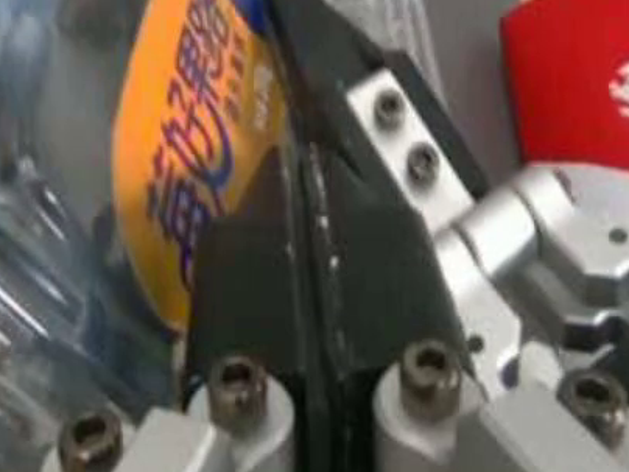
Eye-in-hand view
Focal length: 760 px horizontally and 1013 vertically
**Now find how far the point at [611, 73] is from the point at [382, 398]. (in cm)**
26 cm

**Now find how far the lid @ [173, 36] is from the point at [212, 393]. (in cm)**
7 cm

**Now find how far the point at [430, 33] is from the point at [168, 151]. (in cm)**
19 cm

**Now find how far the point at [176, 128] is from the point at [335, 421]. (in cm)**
6 cm

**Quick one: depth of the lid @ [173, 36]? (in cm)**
15 cm

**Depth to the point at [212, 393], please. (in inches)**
4 in

